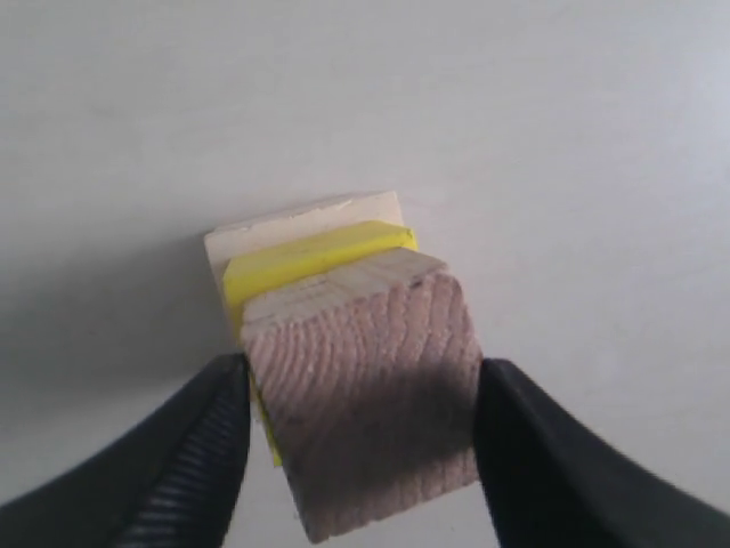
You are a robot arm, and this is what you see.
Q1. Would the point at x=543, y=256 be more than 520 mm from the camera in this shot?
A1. No

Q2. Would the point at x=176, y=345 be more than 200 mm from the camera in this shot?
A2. Yes

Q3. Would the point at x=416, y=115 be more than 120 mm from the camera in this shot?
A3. Yes

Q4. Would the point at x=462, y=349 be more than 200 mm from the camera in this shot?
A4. No

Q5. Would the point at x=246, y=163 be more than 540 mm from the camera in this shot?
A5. No

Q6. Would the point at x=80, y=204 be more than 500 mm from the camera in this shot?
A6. No

